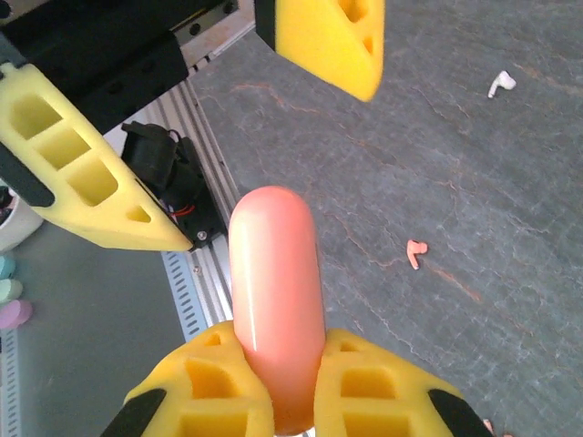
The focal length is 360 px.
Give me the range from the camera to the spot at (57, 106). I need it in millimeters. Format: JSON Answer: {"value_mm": 99}
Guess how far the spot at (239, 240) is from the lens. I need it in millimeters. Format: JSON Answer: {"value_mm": 83}
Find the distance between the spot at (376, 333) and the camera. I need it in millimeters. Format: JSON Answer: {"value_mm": 393}
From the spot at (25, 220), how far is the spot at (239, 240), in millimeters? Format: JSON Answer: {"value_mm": 793}
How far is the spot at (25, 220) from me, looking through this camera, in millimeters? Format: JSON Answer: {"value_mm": 687}
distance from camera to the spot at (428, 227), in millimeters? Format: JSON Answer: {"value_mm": 406}
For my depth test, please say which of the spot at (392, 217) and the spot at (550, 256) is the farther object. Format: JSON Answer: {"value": "spot at (392, 217)"}
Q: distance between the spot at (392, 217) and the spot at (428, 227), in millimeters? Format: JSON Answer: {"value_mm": 43}
